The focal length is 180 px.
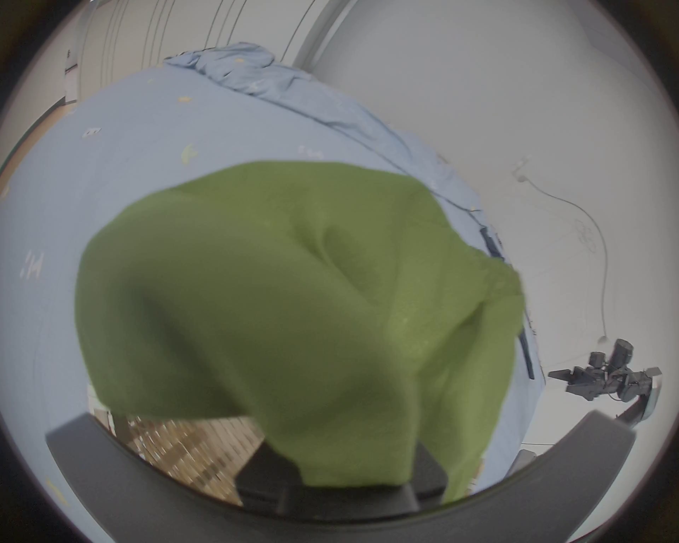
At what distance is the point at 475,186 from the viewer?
1209 millimetres

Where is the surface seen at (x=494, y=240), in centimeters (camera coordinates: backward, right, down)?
(-92.6, 98.2, -19.5)

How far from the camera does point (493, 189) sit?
1.065 m

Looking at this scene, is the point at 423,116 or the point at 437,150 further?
the point at 437,150

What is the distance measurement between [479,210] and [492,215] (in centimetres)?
50.5

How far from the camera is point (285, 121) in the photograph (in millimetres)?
310

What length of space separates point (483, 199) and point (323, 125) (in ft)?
4.593

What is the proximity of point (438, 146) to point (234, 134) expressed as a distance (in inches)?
69.76

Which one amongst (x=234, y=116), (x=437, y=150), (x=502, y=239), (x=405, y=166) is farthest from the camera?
(x=437, y=150)

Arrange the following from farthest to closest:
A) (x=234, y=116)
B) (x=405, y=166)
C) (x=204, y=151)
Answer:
1. (x=405, y=166)
2. (x=234, y=116)
3. (x=204, y=151)

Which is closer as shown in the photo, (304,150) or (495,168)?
(304,150)

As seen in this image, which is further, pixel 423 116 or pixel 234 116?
pixel 423 116

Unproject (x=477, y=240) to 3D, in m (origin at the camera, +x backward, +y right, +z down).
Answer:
(-0.646, 0.579, -0.128)

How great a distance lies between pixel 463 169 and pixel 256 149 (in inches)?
72.74

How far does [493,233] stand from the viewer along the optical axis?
0.976 metres

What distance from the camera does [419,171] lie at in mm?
544

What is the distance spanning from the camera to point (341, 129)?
410 mm

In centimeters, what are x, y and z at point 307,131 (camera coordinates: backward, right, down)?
(-32.8, -6.8, -29.7)

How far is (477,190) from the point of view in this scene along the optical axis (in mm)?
1188

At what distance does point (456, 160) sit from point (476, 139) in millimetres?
278

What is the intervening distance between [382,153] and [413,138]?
34.0 cm

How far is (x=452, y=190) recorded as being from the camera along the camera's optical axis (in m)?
0.640

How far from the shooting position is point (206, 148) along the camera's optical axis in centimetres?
18.1
